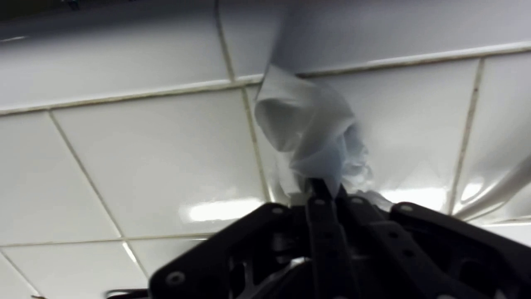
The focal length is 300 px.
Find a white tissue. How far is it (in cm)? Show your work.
Location: (303, 112)
Opposite edges: (289, 73), (332, 195)
Apparent span = √((332 - 289)² + (195 - 73)²) = 129 px
Physical span ≈ 6.1 cm
Depth = focal length · physical span / apparent span = 300 · 6.1 / 129 = 14.2 cm
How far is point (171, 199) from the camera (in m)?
0.198
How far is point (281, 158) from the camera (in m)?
0.153
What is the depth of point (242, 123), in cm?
16.4
